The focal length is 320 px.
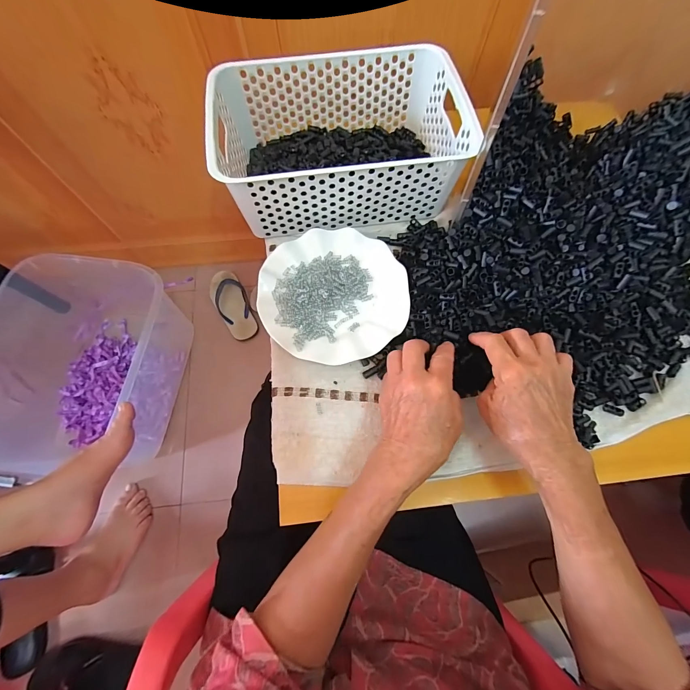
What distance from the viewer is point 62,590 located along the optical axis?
0.609 m

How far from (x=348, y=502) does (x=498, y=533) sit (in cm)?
61.2

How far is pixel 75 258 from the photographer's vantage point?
0.707 metres

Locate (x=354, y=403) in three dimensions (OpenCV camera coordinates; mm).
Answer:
(11, 69, 369)

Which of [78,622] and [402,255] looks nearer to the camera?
[402,255]

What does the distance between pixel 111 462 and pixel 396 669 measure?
513 millimetres

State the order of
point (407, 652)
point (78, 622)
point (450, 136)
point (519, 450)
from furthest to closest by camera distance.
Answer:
point (78, 622)
point (450, 136)
point (407, 652)
point (519, 450)

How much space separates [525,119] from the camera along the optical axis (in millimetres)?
385

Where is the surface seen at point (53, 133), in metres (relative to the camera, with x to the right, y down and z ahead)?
(-0.530, -0.385, 0.576)

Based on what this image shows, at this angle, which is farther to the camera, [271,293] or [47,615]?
[47,615]

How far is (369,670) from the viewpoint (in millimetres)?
304

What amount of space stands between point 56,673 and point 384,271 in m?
0.986

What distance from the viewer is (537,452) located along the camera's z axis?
0.881ft

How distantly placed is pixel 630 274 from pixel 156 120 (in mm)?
778

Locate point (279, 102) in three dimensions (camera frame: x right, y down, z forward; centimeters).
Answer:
(-9.3, -34.2, 44.6)

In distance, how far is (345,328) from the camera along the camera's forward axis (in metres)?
0.396

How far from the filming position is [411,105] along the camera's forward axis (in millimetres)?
474

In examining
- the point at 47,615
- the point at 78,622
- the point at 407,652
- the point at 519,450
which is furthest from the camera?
the point at 78,622

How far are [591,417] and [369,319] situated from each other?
279 millimetres

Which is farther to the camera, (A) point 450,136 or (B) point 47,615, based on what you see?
(B) point 47,615

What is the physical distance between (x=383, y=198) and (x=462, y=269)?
0.439 feet

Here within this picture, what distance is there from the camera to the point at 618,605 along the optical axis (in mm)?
247

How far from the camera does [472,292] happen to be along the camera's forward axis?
0.393 metres
